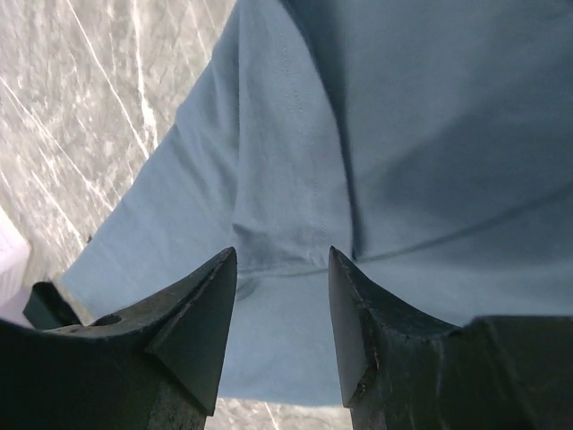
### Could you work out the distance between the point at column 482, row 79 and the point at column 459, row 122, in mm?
Approx. 16 millimeters

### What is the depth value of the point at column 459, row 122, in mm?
Approx. 135 millimeters

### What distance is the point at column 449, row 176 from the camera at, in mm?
Approx. 143 millimeters

